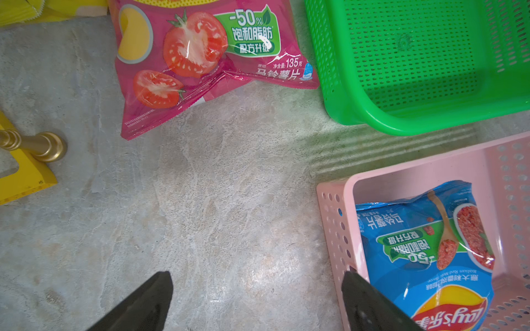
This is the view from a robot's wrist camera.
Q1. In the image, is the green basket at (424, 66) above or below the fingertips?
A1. Above.

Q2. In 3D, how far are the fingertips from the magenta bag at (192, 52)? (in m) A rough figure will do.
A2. About 0.16 m.

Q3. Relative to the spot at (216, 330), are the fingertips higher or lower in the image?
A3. Higher.

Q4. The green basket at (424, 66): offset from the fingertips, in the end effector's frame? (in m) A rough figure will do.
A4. Right 0.27 m; up 0.10 m; forward 0.28 m.

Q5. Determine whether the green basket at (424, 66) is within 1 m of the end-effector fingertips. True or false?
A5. True.

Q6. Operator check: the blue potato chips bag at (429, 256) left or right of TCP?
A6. Right.

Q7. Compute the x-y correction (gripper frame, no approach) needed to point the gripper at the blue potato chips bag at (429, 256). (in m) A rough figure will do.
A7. Right 0.17 m; down 0.07 m.

